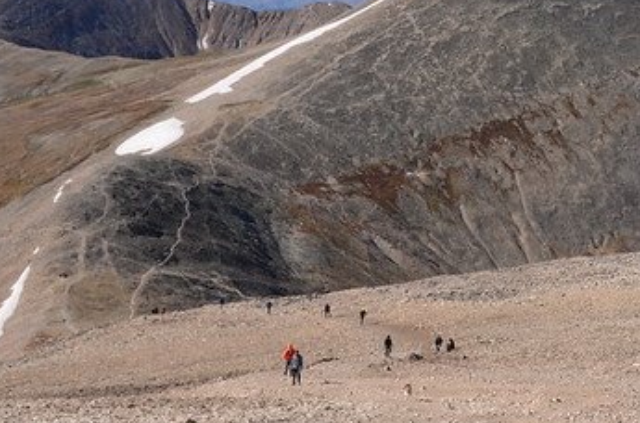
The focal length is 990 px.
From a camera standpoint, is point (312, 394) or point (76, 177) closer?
point (312, 394)

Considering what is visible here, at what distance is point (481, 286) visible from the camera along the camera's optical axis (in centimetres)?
4105

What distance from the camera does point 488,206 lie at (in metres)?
75.2

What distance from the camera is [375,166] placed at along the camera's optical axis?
7559 cm

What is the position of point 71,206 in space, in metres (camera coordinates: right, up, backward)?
(-14.39, 0.31, -59.23)

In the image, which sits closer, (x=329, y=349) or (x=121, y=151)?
(x=329, y=349)

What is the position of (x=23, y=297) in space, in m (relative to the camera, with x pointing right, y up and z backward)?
(-14.45, -4.19, -50.23)

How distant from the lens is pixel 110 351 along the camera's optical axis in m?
38.4

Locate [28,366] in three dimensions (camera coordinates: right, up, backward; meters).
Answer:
(-10.76, -5.74, -38.21)

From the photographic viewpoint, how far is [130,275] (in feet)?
168

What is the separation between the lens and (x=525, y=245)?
72720 mm

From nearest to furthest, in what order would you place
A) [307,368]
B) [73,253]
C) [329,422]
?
[329,422] → [307,368] → [73,253]

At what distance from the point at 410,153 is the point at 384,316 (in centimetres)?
3972

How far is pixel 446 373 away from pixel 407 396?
3.54m

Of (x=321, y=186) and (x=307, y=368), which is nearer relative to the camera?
(x=307, y=368)

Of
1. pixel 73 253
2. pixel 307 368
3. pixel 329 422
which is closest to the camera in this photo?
pixel 329 422

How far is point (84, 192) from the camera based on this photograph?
61.2m

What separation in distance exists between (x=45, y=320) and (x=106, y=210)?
13529 millimetres

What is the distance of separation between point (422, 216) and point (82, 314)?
105ft

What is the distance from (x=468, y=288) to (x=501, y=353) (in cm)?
821

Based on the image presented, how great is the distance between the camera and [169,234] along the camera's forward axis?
189 ft

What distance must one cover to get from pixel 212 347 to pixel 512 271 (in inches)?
558

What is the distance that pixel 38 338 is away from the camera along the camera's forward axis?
144 feet
